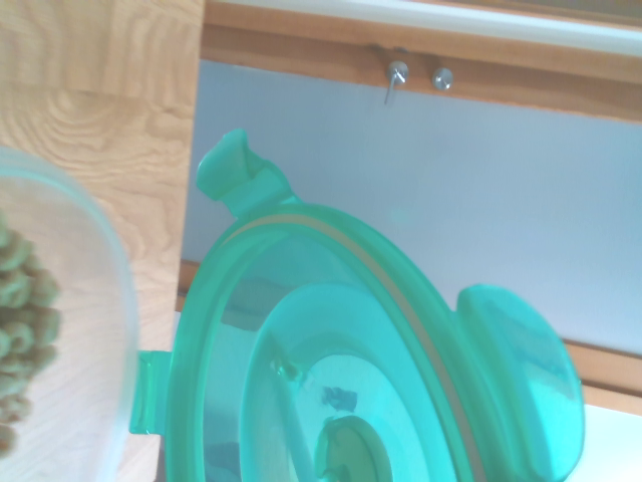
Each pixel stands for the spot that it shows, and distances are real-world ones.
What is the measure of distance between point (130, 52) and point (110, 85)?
25 millimetres

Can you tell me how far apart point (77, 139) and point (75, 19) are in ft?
0.176

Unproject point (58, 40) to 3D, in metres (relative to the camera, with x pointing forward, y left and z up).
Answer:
(0.268, 0.114, 0.088)

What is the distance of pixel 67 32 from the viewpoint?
27.3 centimetres

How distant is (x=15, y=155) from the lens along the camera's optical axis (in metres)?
0.251

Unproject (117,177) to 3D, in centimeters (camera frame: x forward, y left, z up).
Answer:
(33.0, 10.9, 3.5)

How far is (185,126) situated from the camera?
1.275 feet

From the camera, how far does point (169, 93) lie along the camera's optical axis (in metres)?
0.365

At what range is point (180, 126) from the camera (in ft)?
1.257

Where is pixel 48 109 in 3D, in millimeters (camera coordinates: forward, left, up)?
(269, 119, 58)

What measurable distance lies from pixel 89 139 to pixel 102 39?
0.048 m

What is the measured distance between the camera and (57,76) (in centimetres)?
27.1

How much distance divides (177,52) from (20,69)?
13.0cm

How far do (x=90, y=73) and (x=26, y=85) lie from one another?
1.73 inches

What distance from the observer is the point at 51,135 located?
0.897 ft

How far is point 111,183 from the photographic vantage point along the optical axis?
32.6 centimetres

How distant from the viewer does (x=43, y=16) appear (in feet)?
0.845
